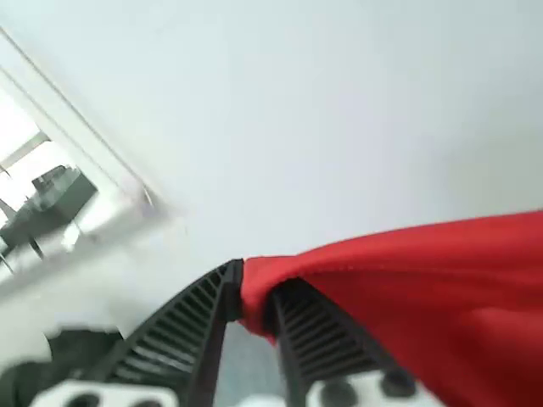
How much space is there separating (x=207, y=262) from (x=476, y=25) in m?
0.443

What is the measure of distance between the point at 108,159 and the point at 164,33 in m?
0.158

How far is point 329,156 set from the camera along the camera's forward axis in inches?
17.65

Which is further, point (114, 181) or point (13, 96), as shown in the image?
point (114, 181)

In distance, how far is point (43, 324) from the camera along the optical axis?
27.52 inches

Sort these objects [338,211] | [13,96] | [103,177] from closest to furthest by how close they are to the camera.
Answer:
1. [13,96]
2. [103,177]
3. [338,211]

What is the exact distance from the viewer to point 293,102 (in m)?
0.402

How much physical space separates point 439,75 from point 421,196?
0.519ft

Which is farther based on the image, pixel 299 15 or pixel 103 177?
pixel 103 177

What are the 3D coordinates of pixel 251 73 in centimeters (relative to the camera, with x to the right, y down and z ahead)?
(-1.9, -13.1, 38.3)

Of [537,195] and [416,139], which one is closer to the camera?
[416,139]

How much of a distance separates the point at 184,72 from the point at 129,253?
302 mm

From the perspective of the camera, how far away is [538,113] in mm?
398

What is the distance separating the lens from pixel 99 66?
382 mm

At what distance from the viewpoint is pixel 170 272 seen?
0.600 m

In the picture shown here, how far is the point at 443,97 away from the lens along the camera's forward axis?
0.393m

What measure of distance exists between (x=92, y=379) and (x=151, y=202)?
427 mm

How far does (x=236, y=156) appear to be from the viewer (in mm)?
451

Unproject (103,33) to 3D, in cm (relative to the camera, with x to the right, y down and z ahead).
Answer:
(-15.7, -16.1, 36.2)

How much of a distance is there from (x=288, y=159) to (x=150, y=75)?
0.175m

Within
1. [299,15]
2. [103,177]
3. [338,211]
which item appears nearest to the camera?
[299,15]

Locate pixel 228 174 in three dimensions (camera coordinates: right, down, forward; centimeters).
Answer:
(-5.1, -3.7, 46.9)

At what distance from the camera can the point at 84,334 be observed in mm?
590
